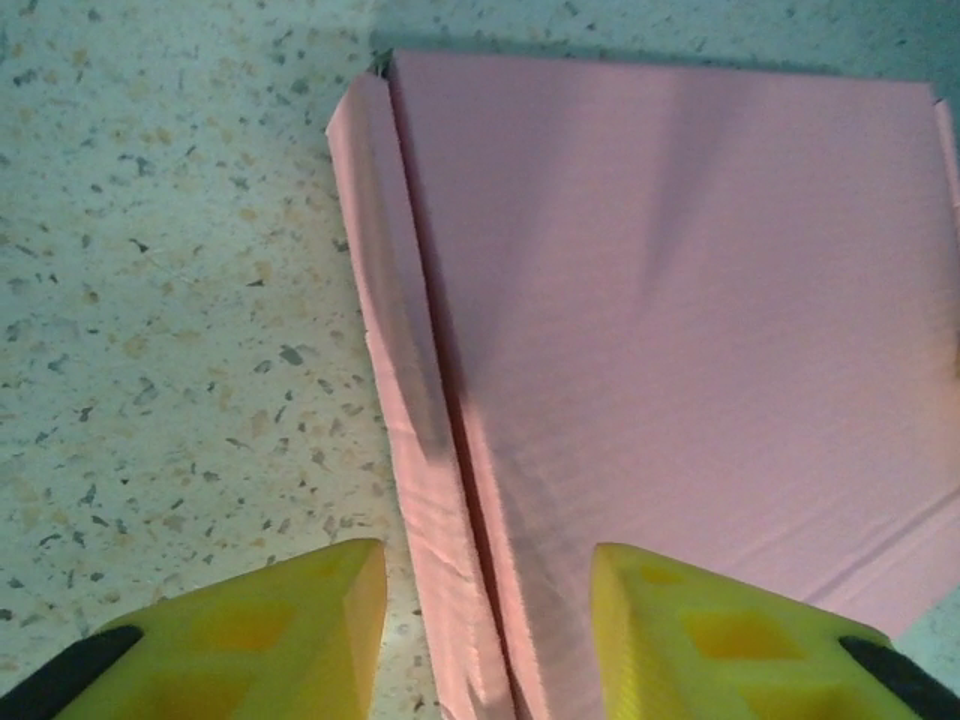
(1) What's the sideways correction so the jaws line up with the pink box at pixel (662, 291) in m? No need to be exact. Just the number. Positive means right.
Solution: 0.04
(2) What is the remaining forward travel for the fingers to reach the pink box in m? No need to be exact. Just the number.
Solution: 0.06
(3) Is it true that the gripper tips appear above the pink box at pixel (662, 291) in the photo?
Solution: no
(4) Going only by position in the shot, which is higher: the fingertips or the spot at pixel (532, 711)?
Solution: the fingertips
